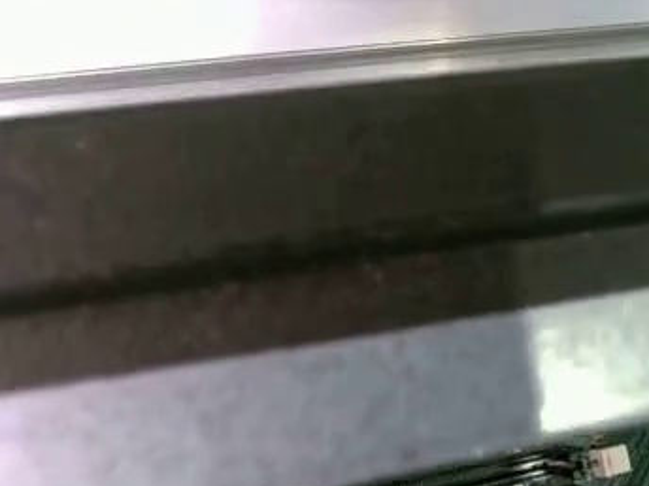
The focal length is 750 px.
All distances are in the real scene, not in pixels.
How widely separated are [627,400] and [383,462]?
12mm

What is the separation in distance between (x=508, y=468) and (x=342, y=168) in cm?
16.4

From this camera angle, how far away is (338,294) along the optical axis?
0.034 m

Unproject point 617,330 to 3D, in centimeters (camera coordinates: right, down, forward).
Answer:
(1.4, 0.4, 3.6)

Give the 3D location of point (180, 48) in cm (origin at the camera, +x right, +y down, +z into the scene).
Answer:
(-4.1, -5.6, 21.7)

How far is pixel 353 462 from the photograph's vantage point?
33 millimetres

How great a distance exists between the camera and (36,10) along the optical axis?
0.214 m

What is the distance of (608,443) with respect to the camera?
0.171 metres

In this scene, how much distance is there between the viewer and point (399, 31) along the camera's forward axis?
0.226 metres

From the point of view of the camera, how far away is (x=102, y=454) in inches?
1.26

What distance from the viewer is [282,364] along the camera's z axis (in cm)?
3.4

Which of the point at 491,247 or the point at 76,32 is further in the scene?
the point at 76,32

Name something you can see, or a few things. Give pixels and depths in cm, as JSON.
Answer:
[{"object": "case wall", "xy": [342, 221], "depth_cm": 3.4}]

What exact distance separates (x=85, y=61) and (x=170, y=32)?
25 mm

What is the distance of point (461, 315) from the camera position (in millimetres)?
35

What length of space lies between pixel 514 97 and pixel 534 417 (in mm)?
15
